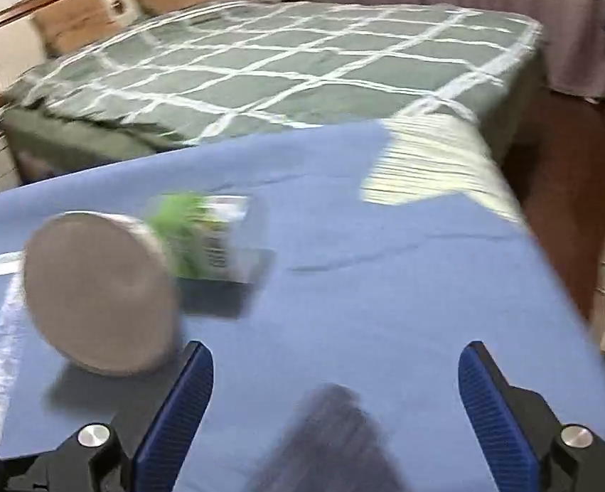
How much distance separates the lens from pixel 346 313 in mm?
237

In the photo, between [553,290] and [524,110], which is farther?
[524,110]

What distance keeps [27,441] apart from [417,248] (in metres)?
0.264

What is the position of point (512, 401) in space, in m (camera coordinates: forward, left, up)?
(0.082, -0.044, -0.034)

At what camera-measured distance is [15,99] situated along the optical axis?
5.551 feet

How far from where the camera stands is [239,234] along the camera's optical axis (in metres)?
0.251

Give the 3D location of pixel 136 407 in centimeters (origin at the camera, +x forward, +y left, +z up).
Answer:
(8.4, 3.6, -3.4)

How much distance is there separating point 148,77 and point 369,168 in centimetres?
138.8

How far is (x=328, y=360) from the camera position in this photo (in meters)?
0.215

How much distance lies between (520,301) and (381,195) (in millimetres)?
128

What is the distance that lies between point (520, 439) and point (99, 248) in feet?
0.638

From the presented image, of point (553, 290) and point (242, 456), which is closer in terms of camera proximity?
point (242, 456)

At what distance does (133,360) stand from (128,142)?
38.51 inches

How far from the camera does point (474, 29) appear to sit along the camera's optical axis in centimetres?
148.3

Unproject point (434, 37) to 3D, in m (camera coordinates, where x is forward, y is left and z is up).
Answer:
(1.412, -0.472, 0.762)

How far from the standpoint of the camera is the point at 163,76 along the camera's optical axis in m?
1.408

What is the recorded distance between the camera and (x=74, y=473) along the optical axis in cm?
6.2

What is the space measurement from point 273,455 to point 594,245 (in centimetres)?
166.3

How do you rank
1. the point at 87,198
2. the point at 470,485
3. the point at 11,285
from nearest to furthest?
the point at 470,485, the point at 11,285, the point at 87,198

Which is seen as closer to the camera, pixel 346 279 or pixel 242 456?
pixel 242 456

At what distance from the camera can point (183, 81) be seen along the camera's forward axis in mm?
1318

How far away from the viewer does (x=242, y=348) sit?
228 mm

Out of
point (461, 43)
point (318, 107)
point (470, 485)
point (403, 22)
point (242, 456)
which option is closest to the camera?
point (470, 485)
